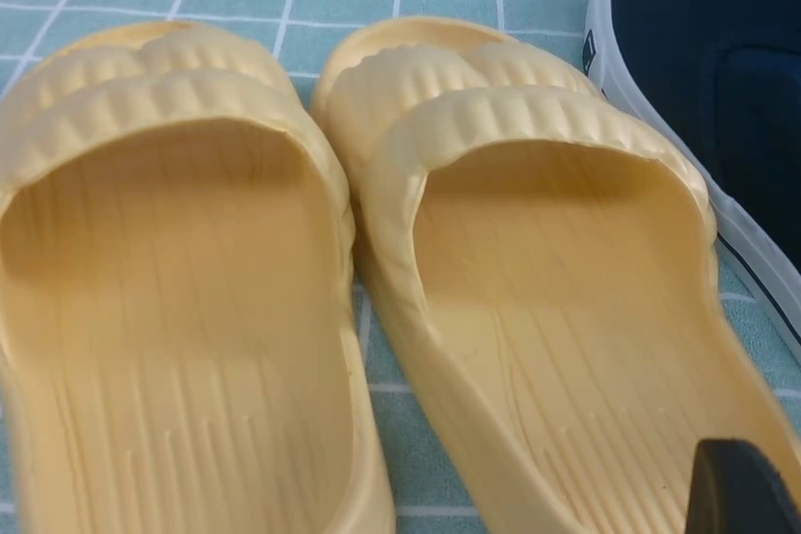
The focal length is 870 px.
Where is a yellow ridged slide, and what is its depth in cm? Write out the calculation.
Location: (537, 267)
Opposite edges: (408, 379), (713, 239)
Apparent size = sqrt((713 - 408)^2 + (379 - 239)^2) = 336 px
Actual size ≈ 10.7 cm
Depth = focal length * actual size / apparent size = 870 * 10.7 / 336 = 27.7 cm
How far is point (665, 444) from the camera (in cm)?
24.8
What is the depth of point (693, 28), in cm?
33.3
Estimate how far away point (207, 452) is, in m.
0.23
